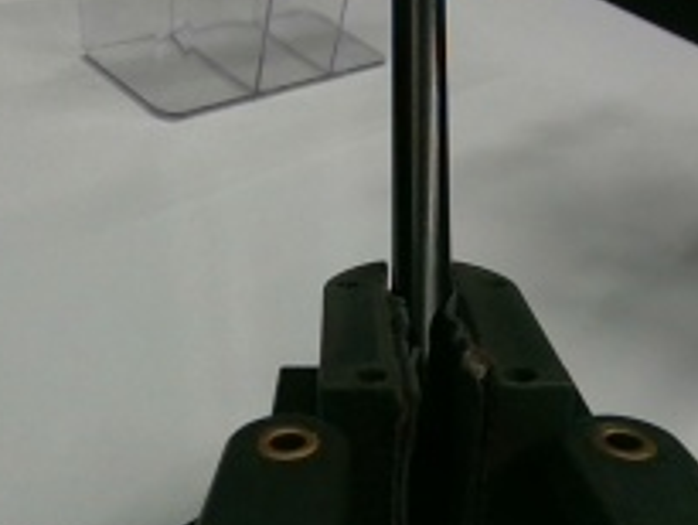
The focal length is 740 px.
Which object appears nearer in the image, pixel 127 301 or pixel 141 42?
pixel 127 301

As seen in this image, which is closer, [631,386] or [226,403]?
[226,403]

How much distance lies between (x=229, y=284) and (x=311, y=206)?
5.0cm

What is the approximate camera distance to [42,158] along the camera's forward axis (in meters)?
0.24

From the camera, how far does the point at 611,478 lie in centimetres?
6.8

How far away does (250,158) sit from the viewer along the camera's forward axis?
0.860ft

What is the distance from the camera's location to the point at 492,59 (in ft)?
1.24

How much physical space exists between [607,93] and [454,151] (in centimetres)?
12.5

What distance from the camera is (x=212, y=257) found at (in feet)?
0.71

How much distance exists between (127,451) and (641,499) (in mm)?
123

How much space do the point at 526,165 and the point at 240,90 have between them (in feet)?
0.38

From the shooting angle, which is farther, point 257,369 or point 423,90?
point 257,369

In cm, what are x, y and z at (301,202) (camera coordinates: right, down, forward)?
(-1.6, -2.0, 24.8)

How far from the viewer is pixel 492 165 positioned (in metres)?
0.29

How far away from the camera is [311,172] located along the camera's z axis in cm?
26.3

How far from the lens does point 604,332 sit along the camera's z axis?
229 mm

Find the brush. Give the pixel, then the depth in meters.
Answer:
[413,100], 0.103 meters

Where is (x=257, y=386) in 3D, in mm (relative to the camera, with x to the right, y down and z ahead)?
(-23, 31, 183)
